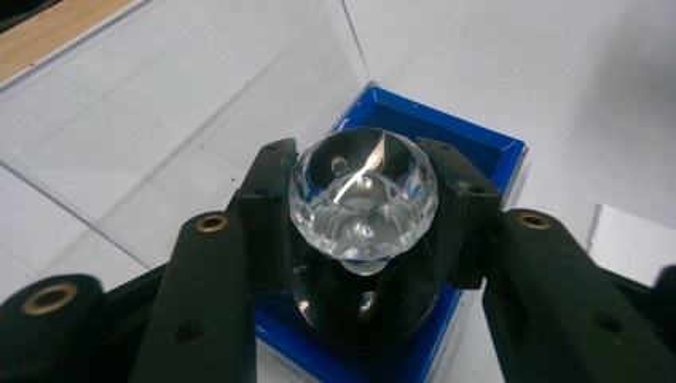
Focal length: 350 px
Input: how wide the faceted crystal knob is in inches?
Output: approximately 1.4 inches
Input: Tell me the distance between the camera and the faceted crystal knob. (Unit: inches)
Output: approximately 3.2 inches
